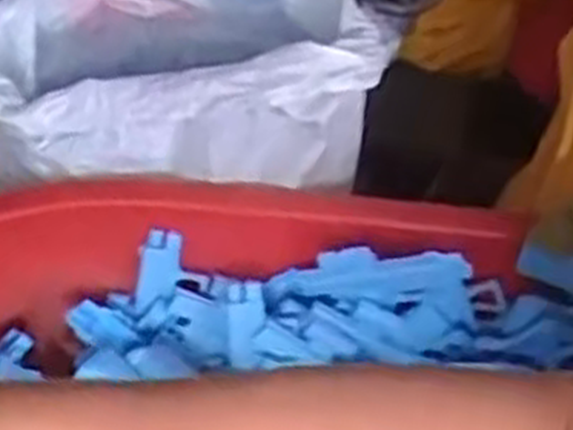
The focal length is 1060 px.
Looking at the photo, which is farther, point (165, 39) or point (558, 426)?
point (165, 39)

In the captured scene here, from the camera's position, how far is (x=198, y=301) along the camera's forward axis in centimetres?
93.0

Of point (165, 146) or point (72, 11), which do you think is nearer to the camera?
point (165, 146)

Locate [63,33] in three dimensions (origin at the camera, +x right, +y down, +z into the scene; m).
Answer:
(-0.249, -0.204, 1.173)

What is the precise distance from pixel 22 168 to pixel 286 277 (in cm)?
27.5

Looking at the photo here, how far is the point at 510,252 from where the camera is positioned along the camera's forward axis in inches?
36.12

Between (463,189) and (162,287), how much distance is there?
0.563 meters

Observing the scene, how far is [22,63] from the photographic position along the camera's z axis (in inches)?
41.11

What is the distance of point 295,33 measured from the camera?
3.666ft

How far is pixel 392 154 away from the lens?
1.438 m

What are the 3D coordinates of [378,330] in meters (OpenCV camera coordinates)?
(0.077, 0.098, 0.909)

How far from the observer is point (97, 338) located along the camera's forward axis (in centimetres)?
87.7

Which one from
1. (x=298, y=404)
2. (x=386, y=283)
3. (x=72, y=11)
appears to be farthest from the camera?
(x=72, y=11)

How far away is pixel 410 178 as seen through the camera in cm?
147.5

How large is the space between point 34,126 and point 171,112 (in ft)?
0.438

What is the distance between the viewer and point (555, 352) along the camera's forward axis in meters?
0.885

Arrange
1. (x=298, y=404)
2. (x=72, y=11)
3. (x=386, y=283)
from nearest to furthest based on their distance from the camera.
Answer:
(x=298, y=404) < (x=386, y=283) < (x=72, y=11)

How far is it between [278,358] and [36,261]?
22.3 cm

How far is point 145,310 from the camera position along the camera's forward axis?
36.68 inches

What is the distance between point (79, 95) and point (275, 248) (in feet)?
0.712

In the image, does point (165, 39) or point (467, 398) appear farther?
point (165, 39)

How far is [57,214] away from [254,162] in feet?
0.622

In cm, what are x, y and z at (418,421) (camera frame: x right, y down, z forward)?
(4.2, 6.7, 35.1)
